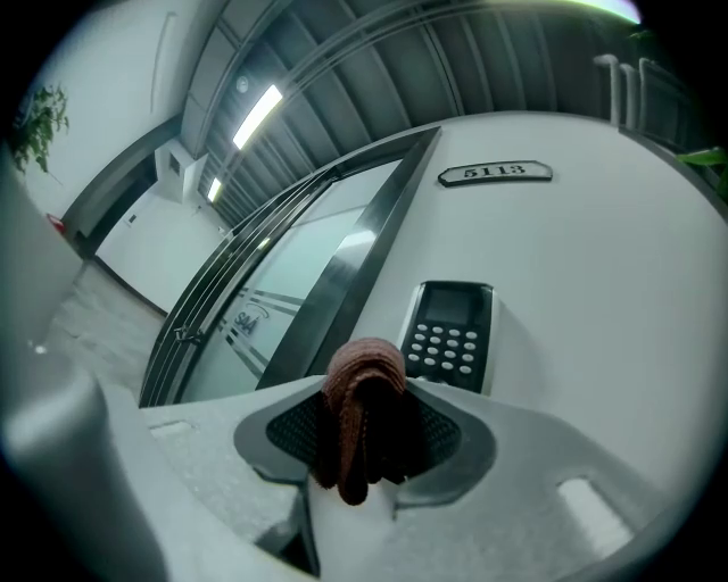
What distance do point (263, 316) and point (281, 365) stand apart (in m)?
0.345

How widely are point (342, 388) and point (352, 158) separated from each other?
148.8 centimetres

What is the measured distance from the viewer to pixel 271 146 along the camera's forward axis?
6.537ft

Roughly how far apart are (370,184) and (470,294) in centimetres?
80.8

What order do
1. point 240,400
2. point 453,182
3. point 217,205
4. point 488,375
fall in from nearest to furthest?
1. point 240,400
2. point 488,375
3. point 453,182
4. point 217,205

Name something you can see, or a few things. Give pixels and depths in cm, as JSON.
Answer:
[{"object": "cloth", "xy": [362, 391], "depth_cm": 7.6}, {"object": "keypad", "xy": [453, 337], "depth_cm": 12.7}]

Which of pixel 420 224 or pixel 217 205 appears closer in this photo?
pixel 420 224

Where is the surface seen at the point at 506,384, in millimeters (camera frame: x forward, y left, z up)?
(111, -121, -81)

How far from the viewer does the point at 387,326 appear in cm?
20.2

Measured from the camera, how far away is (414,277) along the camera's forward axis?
228 millimetres

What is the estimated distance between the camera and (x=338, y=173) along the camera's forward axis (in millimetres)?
1189

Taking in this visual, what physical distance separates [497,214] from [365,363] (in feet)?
0.988

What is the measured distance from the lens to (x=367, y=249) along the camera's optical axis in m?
0.250

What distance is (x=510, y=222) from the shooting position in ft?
0.668

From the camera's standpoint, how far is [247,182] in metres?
2.785

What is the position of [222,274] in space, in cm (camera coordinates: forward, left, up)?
(81.2, 81.1, 9.0)

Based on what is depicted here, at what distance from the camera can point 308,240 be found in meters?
0.647

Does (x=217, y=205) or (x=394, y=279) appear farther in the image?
(x=217, y=205)
